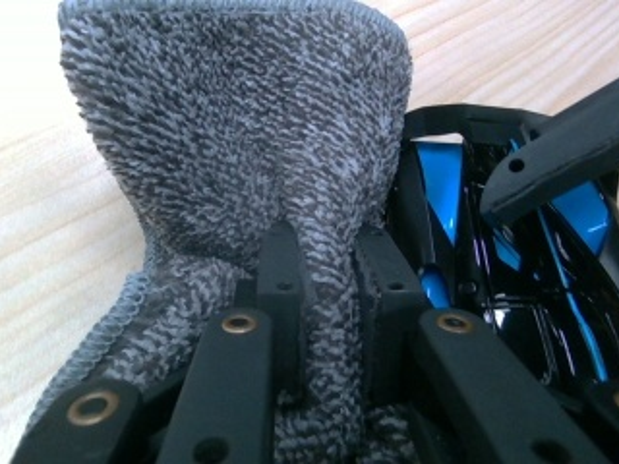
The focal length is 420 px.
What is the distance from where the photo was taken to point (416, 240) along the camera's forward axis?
100mm

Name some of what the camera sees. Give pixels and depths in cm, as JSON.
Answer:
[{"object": "grey knitted cloth", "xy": [231, 126], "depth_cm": 8.4}]

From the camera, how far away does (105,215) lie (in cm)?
12.4

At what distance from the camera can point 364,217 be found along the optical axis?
0.09 m

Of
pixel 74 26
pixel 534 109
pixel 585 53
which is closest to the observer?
pixel 74 26

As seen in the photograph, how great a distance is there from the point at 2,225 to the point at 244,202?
3.21 inches

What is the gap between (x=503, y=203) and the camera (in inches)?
3.78

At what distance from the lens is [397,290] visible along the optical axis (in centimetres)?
7.2

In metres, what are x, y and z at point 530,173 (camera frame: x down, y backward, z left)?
(-0.013, -0.092, -0.047)

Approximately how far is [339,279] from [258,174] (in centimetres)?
2.8

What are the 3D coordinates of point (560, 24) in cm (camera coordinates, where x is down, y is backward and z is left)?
(-10.8, -22.5, -13.0)

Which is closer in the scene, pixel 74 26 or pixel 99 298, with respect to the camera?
pixel 74 26

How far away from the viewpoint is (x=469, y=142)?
12.4 cm

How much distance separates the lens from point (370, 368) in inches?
2.94

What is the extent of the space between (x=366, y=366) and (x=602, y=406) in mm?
34

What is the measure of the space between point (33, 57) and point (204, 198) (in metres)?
0.12

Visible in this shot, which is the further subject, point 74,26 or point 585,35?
point 585,35

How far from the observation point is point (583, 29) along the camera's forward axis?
0.741 feet
